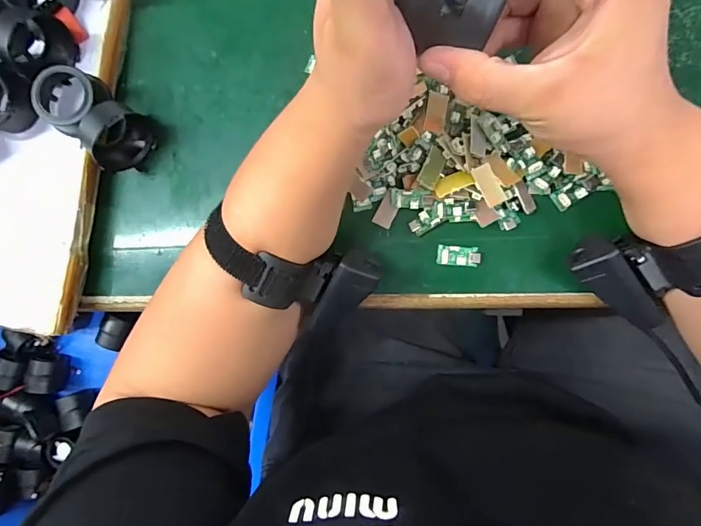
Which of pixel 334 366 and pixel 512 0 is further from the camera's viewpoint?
pixel 334 366

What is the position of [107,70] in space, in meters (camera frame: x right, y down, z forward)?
(-0.207, -0.165, 0.370)

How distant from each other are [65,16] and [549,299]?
45.1 cm

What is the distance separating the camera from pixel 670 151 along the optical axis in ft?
0.74

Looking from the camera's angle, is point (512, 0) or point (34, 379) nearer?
point (512, 0)

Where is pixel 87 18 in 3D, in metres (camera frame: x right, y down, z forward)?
(-0.227, -0.211, 0.373)

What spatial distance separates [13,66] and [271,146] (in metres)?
0.26

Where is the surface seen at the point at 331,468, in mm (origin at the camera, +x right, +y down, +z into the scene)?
(-13, 137, 289)

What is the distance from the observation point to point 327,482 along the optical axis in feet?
0.90

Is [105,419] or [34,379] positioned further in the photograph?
[34,379]

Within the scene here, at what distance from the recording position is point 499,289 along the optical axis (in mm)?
329

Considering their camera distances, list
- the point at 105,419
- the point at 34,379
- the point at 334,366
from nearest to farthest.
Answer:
1. the point at 105,419
2. the point at 334,366
3. the point at 34,379

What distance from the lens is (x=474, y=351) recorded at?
1.706ft

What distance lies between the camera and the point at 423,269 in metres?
0.34

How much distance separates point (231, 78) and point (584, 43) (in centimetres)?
27.4

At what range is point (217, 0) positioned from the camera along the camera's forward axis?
376mm

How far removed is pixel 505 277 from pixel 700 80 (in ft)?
0.66

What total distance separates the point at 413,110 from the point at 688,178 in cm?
18.1

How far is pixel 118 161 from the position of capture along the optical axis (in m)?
0.36

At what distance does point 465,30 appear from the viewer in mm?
206

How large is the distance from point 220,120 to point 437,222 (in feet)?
0.66

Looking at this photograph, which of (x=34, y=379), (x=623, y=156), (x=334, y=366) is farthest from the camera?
(x=34, y=379)

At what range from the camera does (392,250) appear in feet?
1.12
